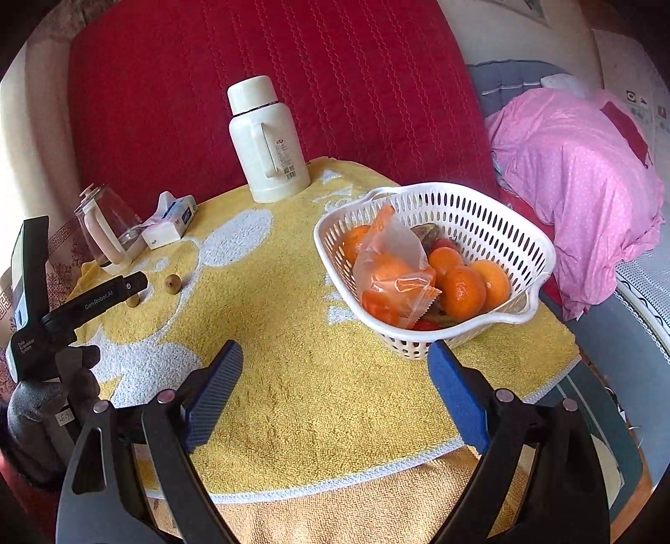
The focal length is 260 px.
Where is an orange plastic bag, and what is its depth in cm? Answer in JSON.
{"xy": [394, 276], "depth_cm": 14.5}
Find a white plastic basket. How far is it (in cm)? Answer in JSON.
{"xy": [485, 227], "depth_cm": 20.9}
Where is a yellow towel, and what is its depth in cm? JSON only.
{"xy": [324, 410], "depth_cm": 16.4}
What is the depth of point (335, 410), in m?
0.162
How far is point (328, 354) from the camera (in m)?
0.200
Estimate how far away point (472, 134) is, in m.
0.835
